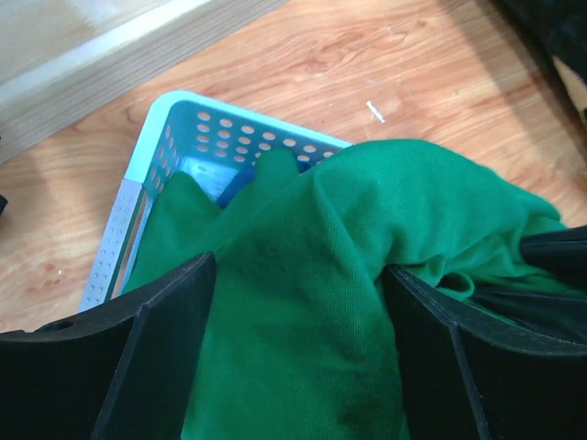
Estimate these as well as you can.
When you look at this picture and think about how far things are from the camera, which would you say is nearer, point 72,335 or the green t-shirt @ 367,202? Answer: point 72,335
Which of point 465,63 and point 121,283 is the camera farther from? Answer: point 465,63
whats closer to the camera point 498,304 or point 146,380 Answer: point 146,380
